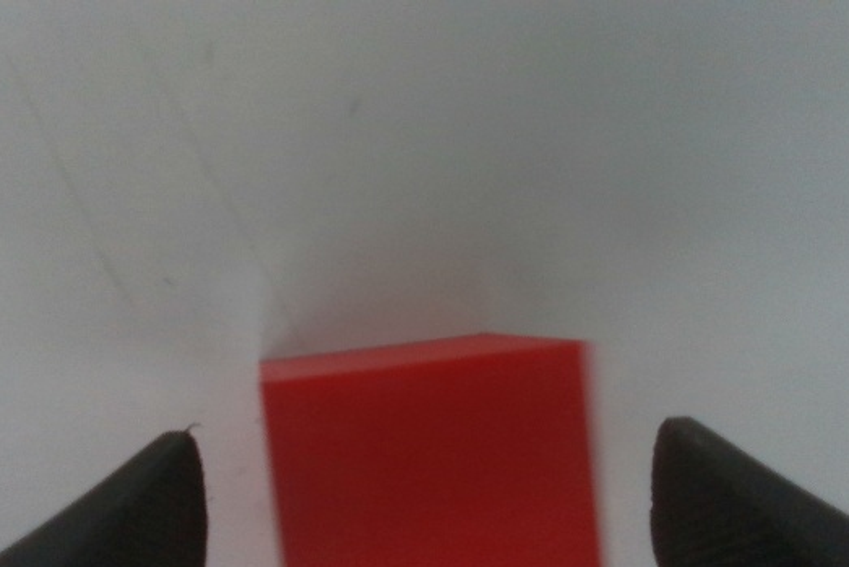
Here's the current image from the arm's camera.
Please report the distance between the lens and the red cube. 119 millimetres
